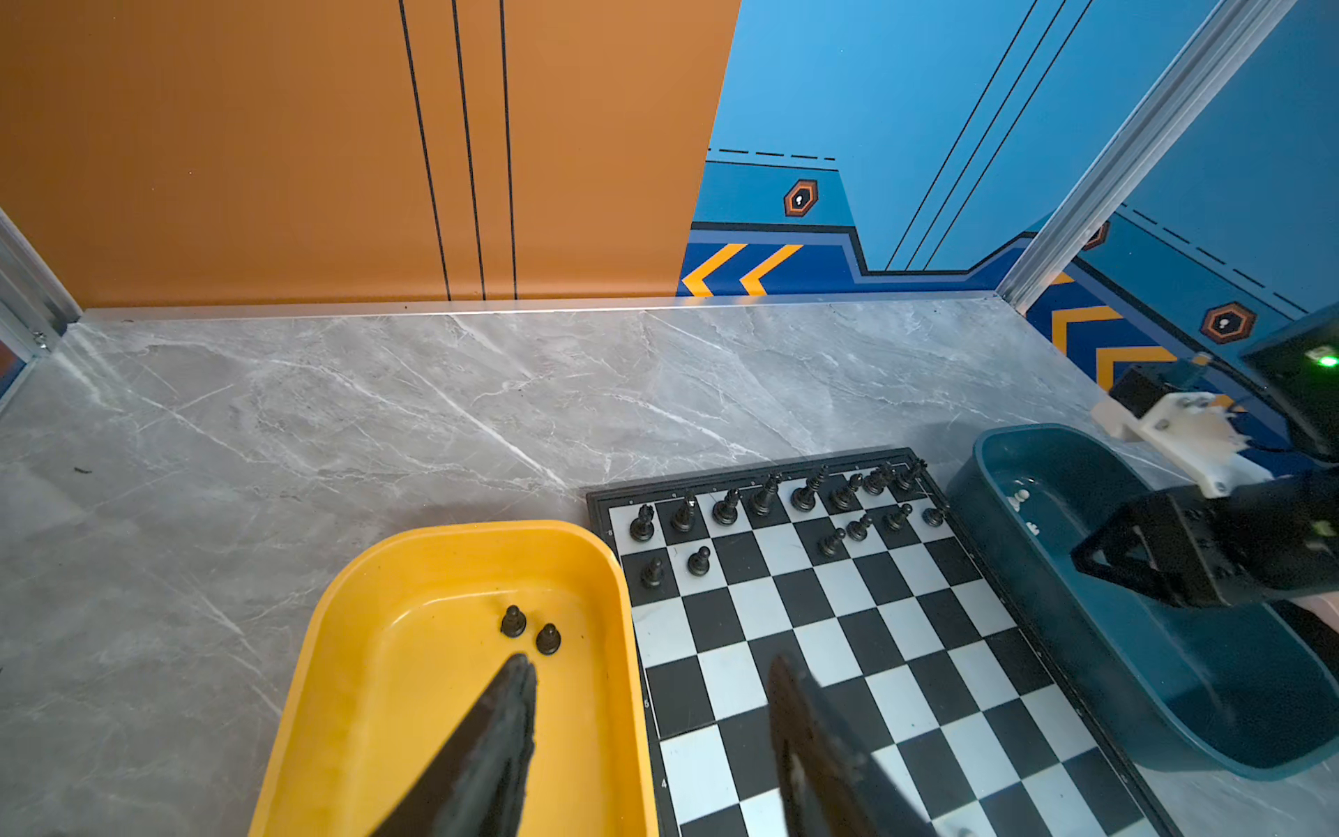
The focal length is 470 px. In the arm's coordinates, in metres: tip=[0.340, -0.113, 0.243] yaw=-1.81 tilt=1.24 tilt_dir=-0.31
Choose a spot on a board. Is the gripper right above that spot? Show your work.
Board: at (964, 713)
Where the gripper would land: (574, 815)
Error right in the picture: about 0.249 m
Error up in the picture: about 0.047 m
Picture right, in the arm's axes = (cos(yaw), sin(yaw)) = (cos(-1.81), sin(-1.81)) = (-0.237, -0.972)
Picture up, in the arm's axes = (-sin(yaw), cos(yaw)) = (0.972, -0.237)
Move = error right * picture right + error up * picture up = 0.249 * (-0.237, -0.972) + 0.047 * (0.972, -0.237) = (-0.013, -0.253) m
New position = tip + move = (0.340, -0.113) + (-0.013, -0.253) = (0.327, -0.366) m
Distance to move = sqrt((-0.013)^2 + (-0.253)^2) = 0.253 m
Lined up (within 0.02 m)? 0.253 >= 0.02, so no
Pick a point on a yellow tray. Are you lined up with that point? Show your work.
Yellow tray: at (406, 646)
Where the gripper would land: (574, 815)
Error right in the picture: about -0.111 m
Error up in the picture: about 0.076 m
Picture right, in the arm's axes = (cos(yaw), sin(yaw)) = (cos(-1.81), sin(-1.81)) = (-0.237, -0.972)
Picture up, in the arm's axes = (-sin(yaw), cos(yaw)) = (0.972, -0.237)
Move = error right * picture right + error up * picture up = -0.111 * (-0.237, -0.972) + 0.076 * (0.972, -0.237) = (0.100, 0.090) m
New position = tip + move = (0.340, -0.113) + (0.100, 0.090) = (0.440, -0.023) m
Distance to move = sqrt(0.100^2 + 0.090^2) = 0.135 m
Lined up (within 0.02 m)? 0.135 >= 0.02, so no
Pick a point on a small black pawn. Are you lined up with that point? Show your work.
Small black pawn: at (644, 527)
Where the gripper would land: (574, 815)
Error right in the picture: about 0.033 m
Error up in the picture: about 0.151 m
Picture right, in the arm's axes = (cos(yaw), sin(yaw)) = (cos(-1.81), sin(-1.81)) = (-0.237, -0.972)
Picture up, in the arm's axes = (-sin(yaw), cos(yaw)) = (0.972, -0.237)
Move = error right * picture right + error up * picture up = 0.033 * (-0.237, -0.972) + 0.151 * (0.972, -0.237) = (0.139, -0.068) m
New position = tip + move = (0.340, -0.113) + (0.139, -0.068) = (0.479, -0.181) m
Distance to move = sqrt(0.139^2 + (-0.068)^2) = 0.155 m
Lined up (within 0.02 m)? 0.155 >= 0.02, so no
